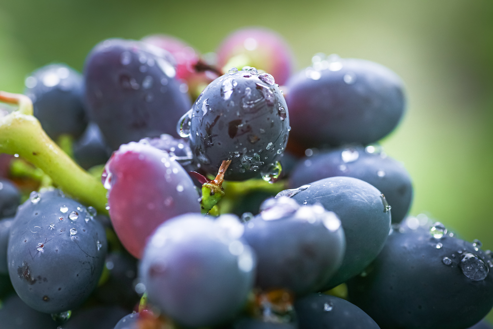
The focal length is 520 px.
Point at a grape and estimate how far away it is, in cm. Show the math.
Position in the image: (54, 252)
Edges: (52, 191), (56, 312)
Apparent size = √((56 - 52)² + (312 - 191)²) = 121 px
Actual size ≈ 2.0 cm
Distance = focal length × actual size / apparent size = 520 × 2.0 / 121 = 8.6 cm
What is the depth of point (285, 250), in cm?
7.0
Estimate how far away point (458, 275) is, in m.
0.087
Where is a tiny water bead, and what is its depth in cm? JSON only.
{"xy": [474, 267], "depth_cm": 8.8}
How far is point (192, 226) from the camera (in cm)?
6.6
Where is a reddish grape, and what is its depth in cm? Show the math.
Position in the image: (146, 192)
Edges: (137, 257), (151, 146)
Apparent size = √((151 - 137)² + (257 - 146)²) = 112 px
Actual size ≈ 1.6 cm
Distance = focal length × actual size / apparent size = 520 × 1.6 / 112 = 7.4 cm
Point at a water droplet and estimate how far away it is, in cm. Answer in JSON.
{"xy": [292, 191], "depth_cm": 8.6}
